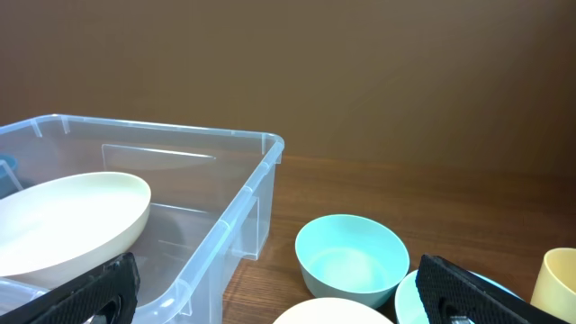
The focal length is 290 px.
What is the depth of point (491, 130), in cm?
56.1
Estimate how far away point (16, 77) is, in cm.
66.1
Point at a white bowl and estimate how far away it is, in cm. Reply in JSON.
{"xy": [73, 220], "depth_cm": 38.3}
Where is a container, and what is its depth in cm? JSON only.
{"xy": [207, 166], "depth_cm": 40.7}
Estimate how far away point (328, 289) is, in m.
0.273
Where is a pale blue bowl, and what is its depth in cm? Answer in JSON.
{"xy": [351, 251], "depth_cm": 36.3}
